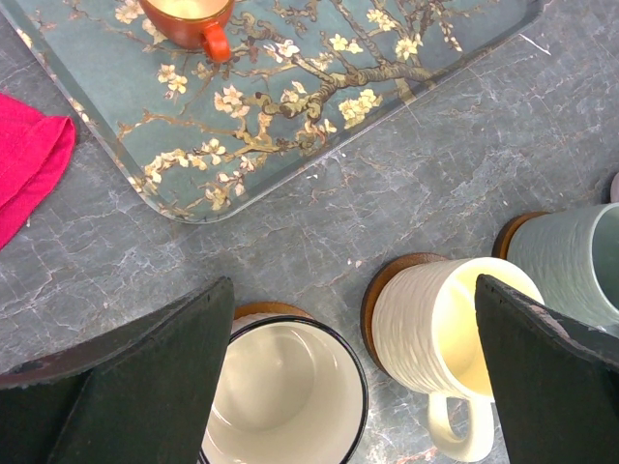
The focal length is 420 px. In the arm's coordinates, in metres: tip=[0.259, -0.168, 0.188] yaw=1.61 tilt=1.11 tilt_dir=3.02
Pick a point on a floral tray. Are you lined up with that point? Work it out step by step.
Floral tray: at (210, 130)
Where the gripper would land, going straight down: (280, 302)
Gap right in the picture: about -0.057 m
Gap up in the picture: about 0.126 m
Picture right, in the arm's axes = (cos(yaw), sin(yaw)) = (cos(1.61), sin(1.61)) = (-0.039, 0.999)
Picture up, in the arm's axes = (-sin(yaw), cos(yaw)) = (-0.999, -0.039)
Move = gap right * picture right + gap up * picture up = -0.057 * (-0.039, 0.999) + 0.126 * (-0.999, -0.039) = (-0.124, -0.062) m
Target = tip + move = (0.259, -0.168) + (-0.124, -0.062) = (0.135, -0.230) m
Distance to move = sqrt((-0.124)^2 + (-0.062)^2) = 0.139 m
Lined up (within 0.02 m)? 0.139 >= 0.02, so no
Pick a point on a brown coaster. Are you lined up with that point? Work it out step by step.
Brown coaster: at (397, 261)
Where the gripper would land, going straight down: (280, 302)
Gap right in the picture: about 0.093 m
Gap up in the picture: about 0.034 m
Picture right, in the arm's axes = (cos(yaw), sin(yaw)) = (cos(1.61), sin(1.61)) = (-0.039, 0.999)
Picture up, in the arm's axes = (-sin(yaw), cos(yaw)) = (-0.999, -0.039)
Move = gap right * picture right + gap up * picture up = 0.093 * (-0.039, 0.999) + 0.034 * (-0.999, -0.039) = (-0.038, 0.092) m
Target = tip + move = (0.259, -0.168) + (-0.038, 0.092) = (0.221, -0.076) m
Distance to move = sqrt((-0.038)^2 + 0.092^2) = 0.100 m
Lined up (within 0.02 m)? 0.100 >= 0.02, so no
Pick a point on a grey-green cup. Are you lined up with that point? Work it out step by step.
Grey-green cup: at (572, 237)
Where the gripper would land, going straight down: (280, 302)
Gap right in the picture: about 0.206 m
Gap up in the picture: about 0.048 m
Picture right, in the arm's axes = (cos(yaw), sin(yaw)) = (cos(1.61), sin(1.61)) = (-0.039, 0.999)
Picture up, in the arm's axes = (-sin(yaw), cos(yaw)) = (-0.999, -0.039)
Move = gap right * picture right + gap up * picture up = 0.206 * (-0.039, 0.999) + 0.048 * (-0.999, -0.039) = (-0.056, 0.204) m
Target = tip + move = (0.259, -0.168) + (-0.056, 0.204) = (0.203, 0.036) m
Distance to move = sqrt((-0.056)^2 + 0.204^2) = 0.212 m
Lined up (within 0.02 m)? 0.212 >= 0.02, so no
